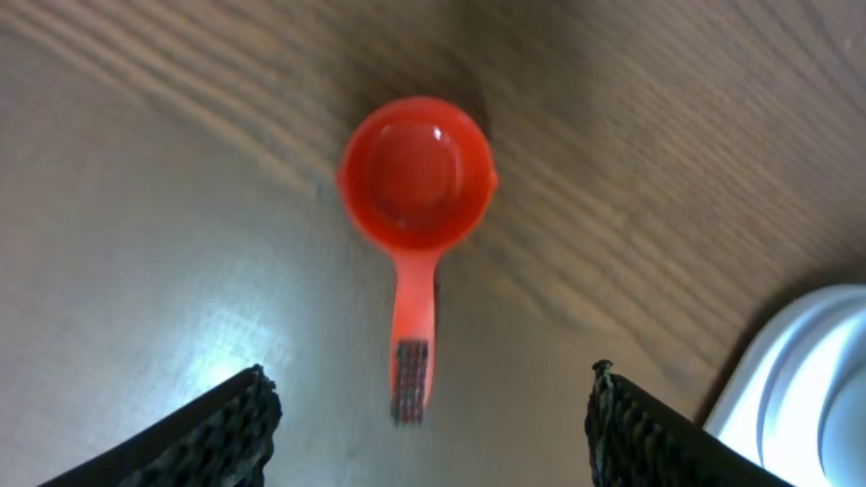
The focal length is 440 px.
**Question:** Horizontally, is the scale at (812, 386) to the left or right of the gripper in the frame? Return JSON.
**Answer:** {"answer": "right"}

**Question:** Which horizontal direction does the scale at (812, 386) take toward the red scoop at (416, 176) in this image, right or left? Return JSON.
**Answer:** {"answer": "left"}

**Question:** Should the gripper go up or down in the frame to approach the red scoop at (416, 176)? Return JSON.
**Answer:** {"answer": "up"}

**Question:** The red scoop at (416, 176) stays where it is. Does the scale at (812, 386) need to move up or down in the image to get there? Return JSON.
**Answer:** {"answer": "up"}

